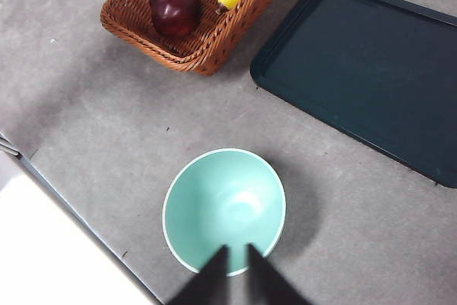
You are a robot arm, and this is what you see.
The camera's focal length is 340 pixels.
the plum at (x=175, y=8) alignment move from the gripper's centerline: 7.4 cm left / 10.6 cm up
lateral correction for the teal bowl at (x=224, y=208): left
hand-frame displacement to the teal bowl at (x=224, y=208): 1.3 cm left / 9.6 cm down / 22.3 cm forward
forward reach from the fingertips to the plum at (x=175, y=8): 36.3 cm
